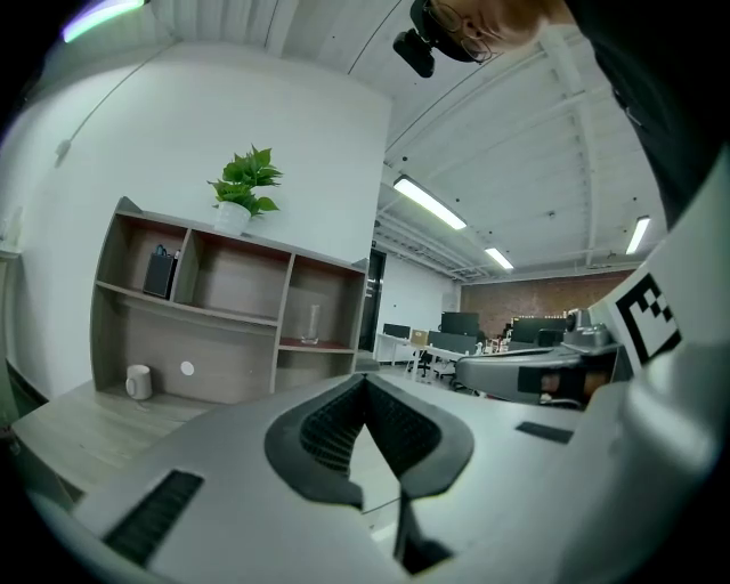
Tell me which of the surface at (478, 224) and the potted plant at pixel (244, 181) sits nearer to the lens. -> the potted plant at pixel (244, 181)
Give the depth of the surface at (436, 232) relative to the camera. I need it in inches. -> 121.8 in
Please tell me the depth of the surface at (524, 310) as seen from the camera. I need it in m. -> 3.605 m
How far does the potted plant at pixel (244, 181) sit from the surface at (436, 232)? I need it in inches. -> 130.8 in
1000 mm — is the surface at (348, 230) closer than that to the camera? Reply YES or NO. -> YES
